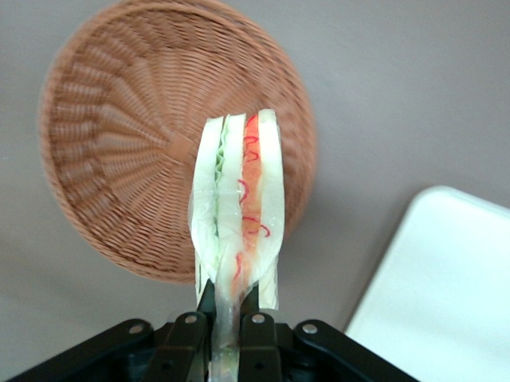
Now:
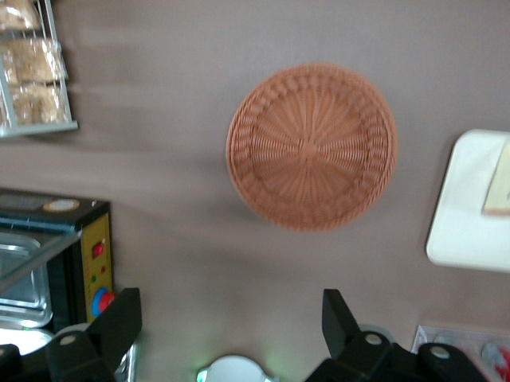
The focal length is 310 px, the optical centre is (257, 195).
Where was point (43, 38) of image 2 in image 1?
out of view
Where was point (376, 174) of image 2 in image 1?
hidden
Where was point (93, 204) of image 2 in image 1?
out of view
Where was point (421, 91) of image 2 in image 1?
[379, 101]
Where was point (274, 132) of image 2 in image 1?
[137, 107]
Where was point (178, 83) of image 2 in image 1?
out of view
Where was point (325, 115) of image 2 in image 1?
[219, 100]
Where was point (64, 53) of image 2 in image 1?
out of view
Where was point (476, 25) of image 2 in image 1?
[490, 16]
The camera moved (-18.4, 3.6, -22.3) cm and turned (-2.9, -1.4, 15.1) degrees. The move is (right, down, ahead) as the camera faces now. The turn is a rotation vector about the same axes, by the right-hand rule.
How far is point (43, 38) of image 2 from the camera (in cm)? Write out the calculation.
In image 1: out of view, so can't triangulate
Depth by eye ≈ 53.6 cm
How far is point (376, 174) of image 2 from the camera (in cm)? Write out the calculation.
In image 1: hidden, so can't triangulate
Depth by eye ≈ 55.3 cm
